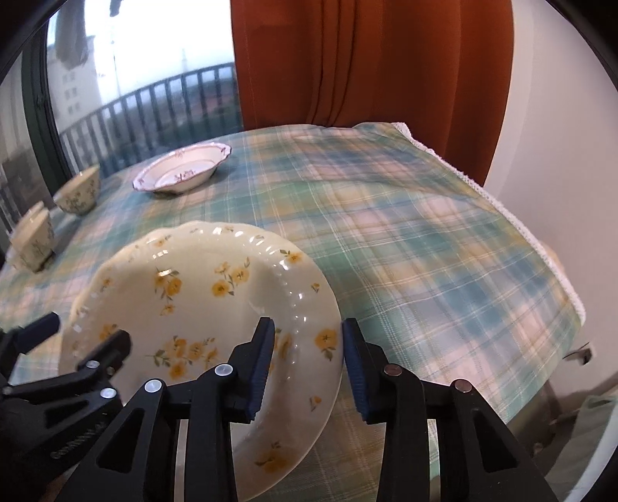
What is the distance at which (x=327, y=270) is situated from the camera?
211 millimetres

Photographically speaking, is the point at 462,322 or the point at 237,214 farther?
the point at 237,214

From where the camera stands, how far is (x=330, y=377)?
92 mm

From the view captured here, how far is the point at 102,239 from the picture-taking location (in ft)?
0.831

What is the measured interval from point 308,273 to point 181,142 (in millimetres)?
682

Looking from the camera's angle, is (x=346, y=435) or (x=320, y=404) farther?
(x=346, y=435)

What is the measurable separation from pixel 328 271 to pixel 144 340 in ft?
0.524

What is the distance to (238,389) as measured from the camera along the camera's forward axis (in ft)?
0.223

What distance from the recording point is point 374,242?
235 millimetres

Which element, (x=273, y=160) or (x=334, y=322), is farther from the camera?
(x=273, y=160)

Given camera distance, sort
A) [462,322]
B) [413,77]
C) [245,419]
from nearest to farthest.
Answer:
[245,419] < [462,322] < [413,77]

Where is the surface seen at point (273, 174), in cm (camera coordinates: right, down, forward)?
(-5.0, -13.3, 34.1)

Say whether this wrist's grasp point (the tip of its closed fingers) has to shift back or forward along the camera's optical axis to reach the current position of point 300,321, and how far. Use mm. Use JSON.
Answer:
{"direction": "back", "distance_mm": 18}

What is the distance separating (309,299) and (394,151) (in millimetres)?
416

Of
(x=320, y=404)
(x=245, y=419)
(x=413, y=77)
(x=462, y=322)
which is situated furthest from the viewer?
(x=413, y=77)

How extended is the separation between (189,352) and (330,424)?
10.2 centimetres

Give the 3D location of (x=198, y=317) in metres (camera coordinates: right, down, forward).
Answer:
(-0.073, 0.038, 0.146)

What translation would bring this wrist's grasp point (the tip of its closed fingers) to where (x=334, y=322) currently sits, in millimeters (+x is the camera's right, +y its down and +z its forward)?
(12, -8, -19)

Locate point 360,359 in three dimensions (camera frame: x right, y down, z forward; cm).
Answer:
(2.0, 3.6, 8.2)

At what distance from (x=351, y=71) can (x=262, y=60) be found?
0.629 feet

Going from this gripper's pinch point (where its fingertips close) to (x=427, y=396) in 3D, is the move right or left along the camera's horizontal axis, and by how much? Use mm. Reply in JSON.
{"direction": "right", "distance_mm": 38}

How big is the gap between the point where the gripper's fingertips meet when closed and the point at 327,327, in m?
0.024

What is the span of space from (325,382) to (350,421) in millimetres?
64

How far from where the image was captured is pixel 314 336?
0.342ft

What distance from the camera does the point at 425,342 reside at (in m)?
0.158

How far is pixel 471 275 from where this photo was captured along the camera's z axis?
0.659ft

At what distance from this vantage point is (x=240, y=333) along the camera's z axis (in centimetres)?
14.2
